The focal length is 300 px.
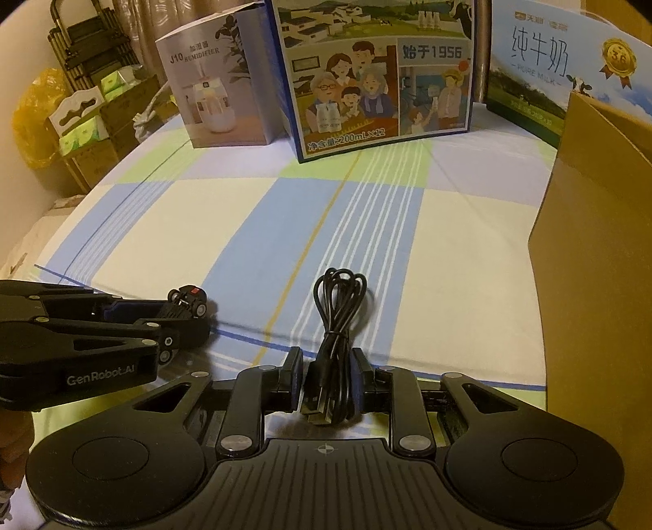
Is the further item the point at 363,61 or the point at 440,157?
the point at 440,157

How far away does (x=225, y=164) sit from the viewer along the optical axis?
13.14 inches

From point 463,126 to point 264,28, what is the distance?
25.6 centimetres

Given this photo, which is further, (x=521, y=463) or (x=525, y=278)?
(x=525, y=278)

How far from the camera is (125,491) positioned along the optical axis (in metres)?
0.036

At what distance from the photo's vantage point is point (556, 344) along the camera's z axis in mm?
133

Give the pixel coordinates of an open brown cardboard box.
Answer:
(595, 261)

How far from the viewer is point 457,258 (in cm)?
20.3

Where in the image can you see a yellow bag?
(37, 122)

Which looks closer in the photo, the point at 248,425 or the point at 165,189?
the point at 248,425

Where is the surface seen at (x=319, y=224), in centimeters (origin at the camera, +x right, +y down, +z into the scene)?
(-0.4, -4.7, 24.3)

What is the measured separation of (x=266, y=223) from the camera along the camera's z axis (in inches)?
9.97

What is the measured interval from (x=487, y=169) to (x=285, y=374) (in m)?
0.287

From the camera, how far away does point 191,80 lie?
0.292 metres

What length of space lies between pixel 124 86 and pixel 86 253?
3.801 ft

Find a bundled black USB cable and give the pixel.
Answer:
[336,326]

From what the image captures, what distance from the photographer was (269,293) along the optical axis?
0.678 feet

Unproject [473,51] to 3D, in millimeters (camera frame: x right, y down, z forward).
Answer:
(165, -256, 236)

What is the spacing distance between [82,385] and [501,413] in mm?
137

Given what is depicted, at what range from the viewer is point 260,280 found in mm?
215
